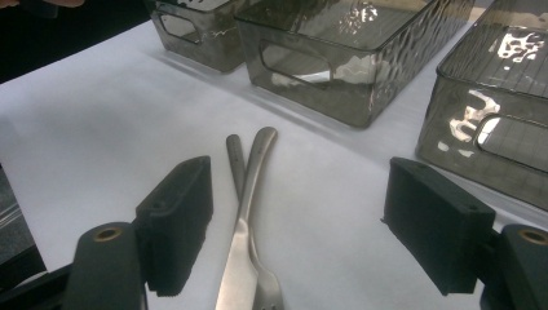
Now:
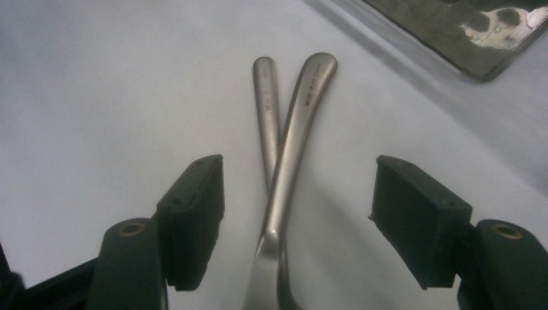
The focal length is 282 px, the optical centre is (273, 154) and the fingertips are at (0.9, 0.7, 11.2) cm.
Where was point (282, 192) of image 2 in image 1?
[249, 197]
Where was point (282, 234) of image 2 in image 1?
[249, 223]
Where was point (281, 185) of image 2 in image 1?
[248, 193]
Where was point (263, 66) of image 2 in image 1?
[232, 139]
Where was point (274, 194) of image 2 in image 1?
[243, 199]
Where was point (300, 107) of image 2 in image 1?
[255, 154]
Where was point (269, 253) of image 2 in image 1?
[240, 231]
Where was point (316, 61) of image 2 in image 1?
[263, 130]
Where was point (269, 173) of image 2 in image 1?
[240, 192]
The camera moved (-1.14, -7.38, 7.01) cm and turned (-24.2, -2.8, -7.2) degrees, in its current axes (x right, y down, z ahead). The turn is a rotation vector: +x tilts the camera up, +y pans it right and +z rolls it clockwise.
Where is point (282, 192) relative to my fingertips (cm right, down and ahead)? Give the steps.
Same point in image 1: (249, 197)
Lens distortion: small
With the camera's turn undone = (249, 197) rotated by (24.2, 2.8, 7.2) degrees = (265, 73)
Shift in y = 73 - 192 = -119 px
Pixels from centre = 73 - 154 = -81 px
Depth = (focal length * move down - pixels from centre * move ahead) / shift = (282 * (-7.38) - (-81) * 7.01) / (-119) = (-2081.16 - (-567.81)) / (-119) = -1513.35 / (-119) = 12.7 cm
Right of the camera = (x - centre x) * depth / focal length = (282 - 273) * 12.7 / 282 = 0.4 cm
Down from the camera = (y - centre y) * depth / focal length = (192 - 154) * 12.7 / 282 = 1.7 cm
Offset = (right, down, depth) - fingertips = (0.4, 1.7, 12.7) - (0.9, 0.7, 11.2) = (-0.5, 1.0, 1.5) cm
Between the fingers? maybe
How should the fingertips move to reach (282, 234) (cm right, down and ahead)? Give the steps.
Same point in image 1: (249, 223)
Lens distortion: small
With the camera's turn undone = (249, 223) rotated by (24.2, 2.8, 7.2) degrees = (262, 100)
Shift in y = 100 - 234 = -134 px
Pixels from centre = 100 - 154 = -54 px
Depth = (focal length * move down - pixels from centre * move ahead) / shift = (282 * (-7.38) - (-54) * 7.01) / (-134) = (-2081.16 - (-378.54)) / (-134) = -1702.62 / (-134) = 12.7 cm
Right of the camera = (x - centre x) * depth / focal length = (282 - 273) * 12.7 / 282 = 0.4 cm
Down from the camera = (y - centre y) * depth / focal length = (234 - 154) * 12.7 / 282 = 3.6 cm
Offset = (right, down, depth) - fingertips = (0.4, 3.6, 12.7) - (0.9, 0.7, 11.2) = (-0.5, 2.9, 1.5) cm
Between the fingers? no
